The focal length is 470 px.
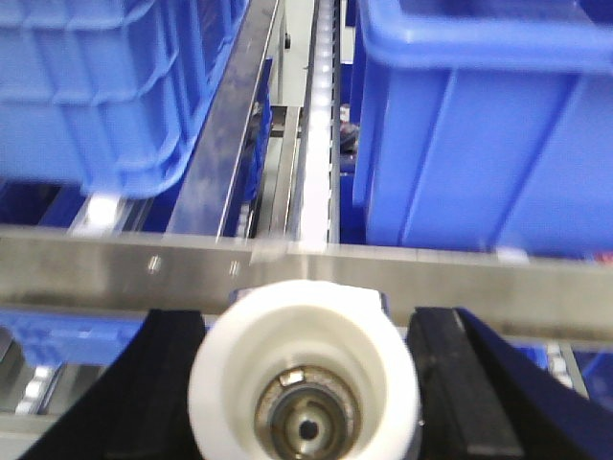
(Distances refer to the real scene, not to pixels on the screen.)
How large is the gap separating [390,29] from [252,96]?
24.7 centimetres

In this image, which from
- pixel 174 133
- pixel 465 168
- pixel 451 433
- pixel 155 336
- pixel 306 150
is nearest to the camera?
pixel 451 433

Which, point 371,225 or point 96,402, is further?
point 371,225

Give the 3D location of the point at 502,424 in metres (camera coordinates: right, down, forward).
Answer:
(0.032, 0.034, 0.076)

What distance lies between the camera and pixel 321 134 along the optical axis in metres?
0.489

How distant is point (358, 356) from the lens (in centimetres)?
10.1

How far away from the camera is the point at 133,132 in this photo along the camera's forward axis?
318mm

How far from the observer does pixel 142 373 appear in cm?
8.7

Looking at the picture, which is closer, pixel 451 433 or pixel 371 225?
pixel 451 433

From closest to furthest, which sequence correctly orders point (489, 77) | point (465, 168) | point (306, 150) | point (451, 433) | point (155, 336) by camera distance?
point (451, 433), point (155, 336), point (489, 77), point (465, 168), point (306, 150)

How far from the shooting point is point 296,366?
4.10 inches

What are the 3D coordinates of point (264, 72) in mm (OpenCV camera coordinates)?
(-43, -159, 533)

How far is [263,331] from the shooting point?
101mm

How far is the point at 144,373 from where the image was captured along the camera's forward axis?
0.087 m

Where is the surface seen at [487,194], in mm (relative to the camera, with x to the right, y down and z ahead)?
(121, -13, 310)

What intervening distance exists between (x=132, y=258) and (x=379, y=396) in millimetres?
277

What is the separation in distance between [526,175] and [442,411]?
24.9cm

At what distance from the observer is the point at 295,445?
0.311ft

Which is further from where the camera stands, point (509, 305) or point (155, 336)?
point (509, 305)

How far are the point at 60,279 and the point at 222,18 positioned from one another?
315 millimetres

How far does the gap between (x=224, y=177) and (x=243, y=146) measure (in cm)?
4.2

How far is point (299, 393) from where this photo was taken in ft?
0.329

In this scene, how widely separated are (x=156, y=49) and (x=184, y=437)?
289 mm
